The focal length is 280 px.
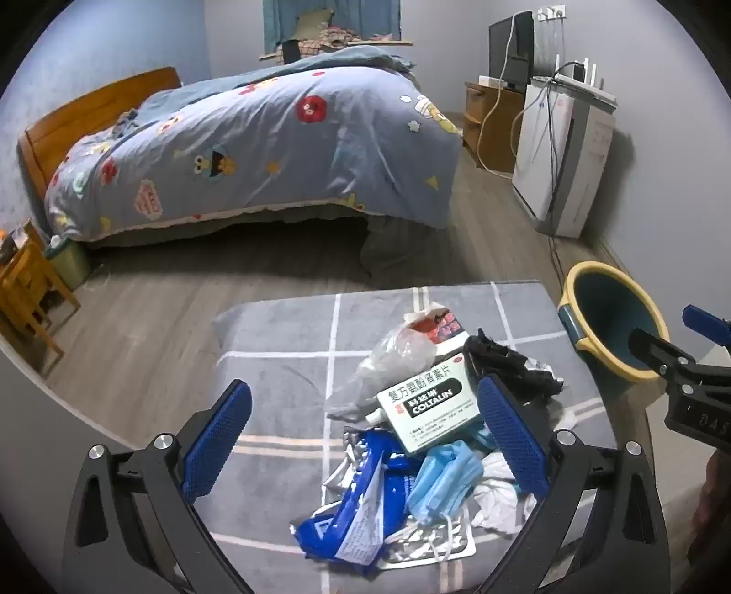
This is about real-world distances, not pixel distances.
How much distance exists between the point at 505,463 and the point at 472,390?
0.09 meters

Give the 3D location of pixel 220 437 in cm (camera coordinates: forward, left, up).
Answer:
(7.8, 4.9, -4.6)

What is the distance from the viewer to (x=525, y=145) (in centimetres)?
94.5

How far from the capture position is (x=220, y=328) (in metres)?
0.41

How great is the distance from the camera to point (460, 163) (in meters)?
1.45

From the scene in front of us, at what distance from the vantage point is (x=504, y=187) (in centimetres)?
122.3

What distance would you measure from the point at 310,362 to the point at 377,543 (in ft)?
0.77

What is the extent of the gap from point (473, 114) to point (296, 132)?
1309mm

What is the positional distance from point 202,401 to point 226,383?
0.32m

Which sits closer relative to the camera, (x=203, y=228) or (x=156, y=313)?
(x=156, y=313)

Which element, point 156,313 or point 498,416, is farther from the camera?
point 156,313

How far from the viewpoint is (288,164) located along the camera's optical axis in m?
0.62

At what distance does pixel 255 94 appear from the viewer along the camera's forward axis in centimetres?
56.4

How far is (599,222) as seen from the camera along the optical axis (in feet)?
2.67

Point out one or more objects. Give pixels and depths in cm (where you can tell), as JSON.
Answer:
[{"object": "monitor", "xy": [514, 50]}, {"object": "white appliance", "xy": [562, 160], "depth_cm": 71.2}, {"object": "curtained window", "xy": [338, 20]}, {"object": "wooden cabinet", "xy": [490, 125], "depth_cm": 118.8}, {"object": "bed", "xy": [256, 151], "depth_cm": 61.0}, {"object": "wooden headboard", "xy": [92, 114]}]

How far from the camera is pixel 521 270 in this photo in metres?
0.80

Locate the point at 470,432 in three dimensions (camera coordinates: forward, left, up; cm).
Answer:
(25.2, -10.7, -13.3)
